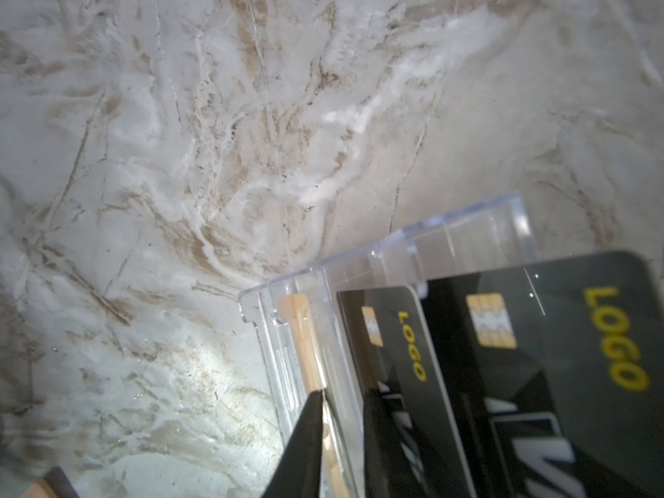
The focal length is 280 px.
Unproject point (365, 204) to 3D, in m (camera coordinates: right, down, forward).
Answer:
(0.019, -0.023, 0.155)

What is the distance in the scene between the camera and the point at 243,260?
166mm

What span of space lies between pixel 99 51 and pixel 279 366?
0.725ft

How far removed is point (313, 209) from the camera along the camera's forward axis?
0.16 m

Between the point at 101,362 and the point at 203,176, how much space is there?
4.89 inches

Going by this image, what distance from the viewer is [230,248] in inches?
6.59

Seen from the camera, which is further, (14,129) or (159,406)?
(14,129)

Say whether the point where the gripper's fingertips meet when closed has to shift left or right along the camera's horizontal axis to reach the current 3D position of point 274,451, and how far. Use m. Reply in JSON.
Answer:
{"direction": "left", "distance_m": 0.037}

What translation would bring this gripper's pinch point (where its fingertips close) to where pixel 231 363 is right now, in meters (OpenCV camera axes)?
(-0.063, 0.012, 0.069)

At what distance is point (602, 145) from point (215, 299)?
22.3 centimetres

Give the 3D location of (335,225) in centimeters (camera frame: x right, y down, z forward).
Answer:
(0.2, -1.3, 15.8)

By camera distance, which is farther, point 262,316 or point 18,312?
point 18,312

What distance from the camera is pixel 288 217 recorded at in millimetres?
162

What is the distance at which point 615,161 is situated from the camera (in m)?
0.14

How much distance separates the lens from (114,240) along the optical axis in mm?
180

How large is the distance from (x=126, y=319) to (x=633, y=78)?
308 millimetres

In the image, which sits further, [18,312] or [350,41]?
[18,312]

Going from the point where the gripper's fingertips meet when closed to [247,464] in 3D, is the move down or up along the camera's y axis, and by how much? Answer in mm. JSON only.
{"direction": "down", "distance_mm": 64}

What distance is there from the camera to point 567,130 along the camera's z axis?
13.9 centimetres

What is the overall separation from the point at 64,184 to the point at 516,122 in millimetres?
276

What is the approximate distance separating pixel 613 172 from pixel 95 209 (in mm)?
297

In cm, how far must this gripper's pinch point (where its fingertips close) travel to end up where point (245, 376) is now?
8.8

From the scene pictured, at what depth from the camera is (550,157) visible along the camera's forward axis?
0.460 ft

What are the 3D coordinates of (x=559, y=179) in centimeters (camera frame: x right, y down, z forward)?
(11.8, -3.3, 13.9)

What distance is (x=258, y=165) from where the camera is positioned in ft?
0.55
